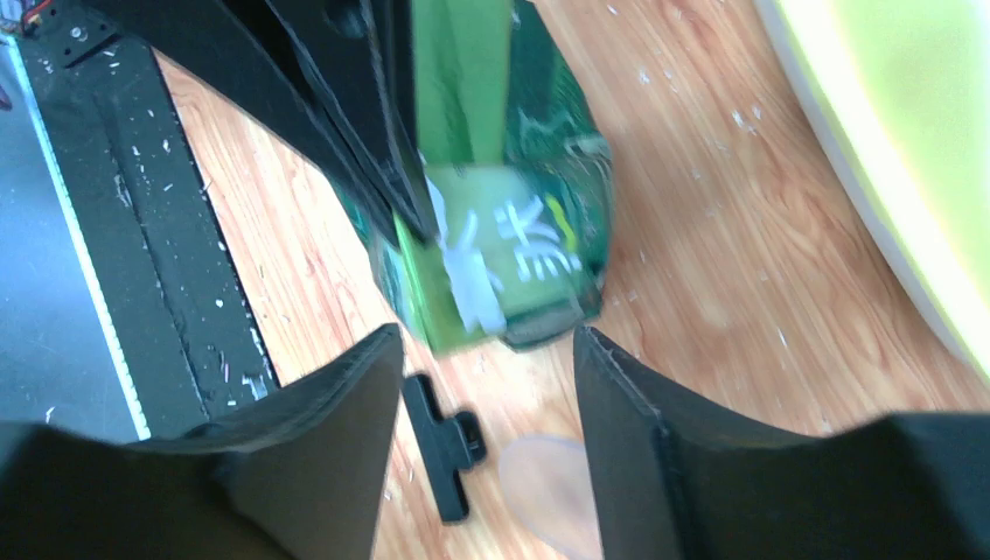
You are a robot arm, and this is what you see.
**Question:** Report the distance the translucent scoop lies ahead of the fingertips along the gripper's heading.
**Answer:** 2.5 cm.

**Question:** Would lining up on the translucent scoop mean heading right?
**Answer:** Yep.

